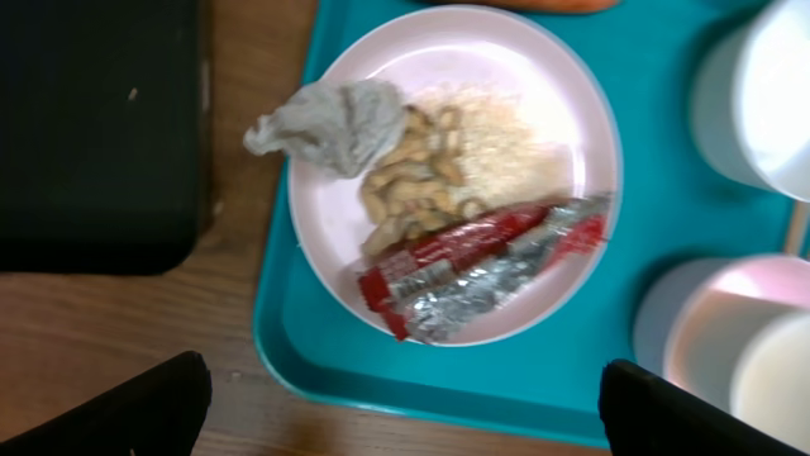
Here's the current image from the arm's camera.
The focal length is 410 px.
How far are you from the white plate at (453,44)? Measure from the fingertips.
19.2 centimetres
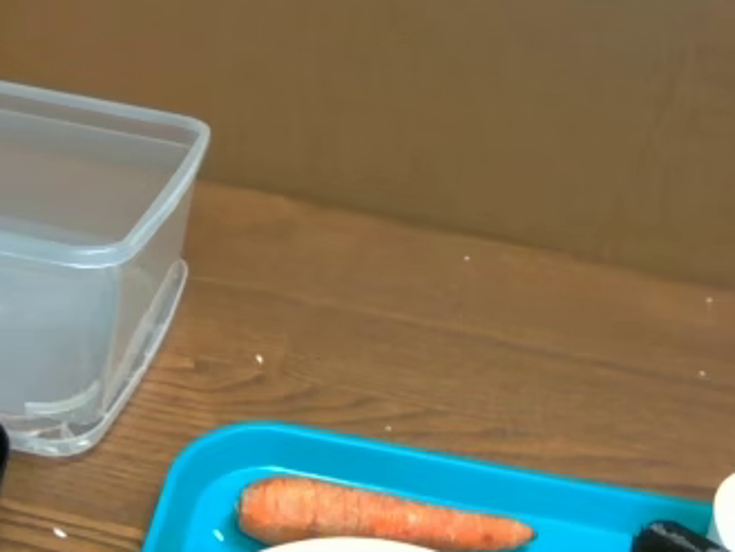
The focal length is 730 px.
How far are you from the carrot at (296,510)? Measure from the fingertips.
19.7 centimetres
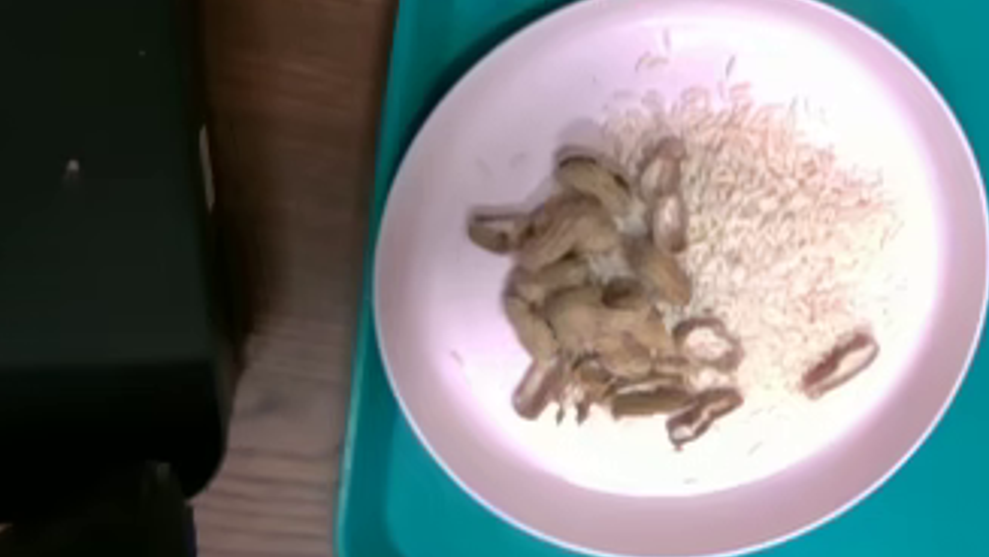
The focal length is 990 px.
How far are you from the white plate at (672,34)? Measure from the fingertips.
20.4 centimetres
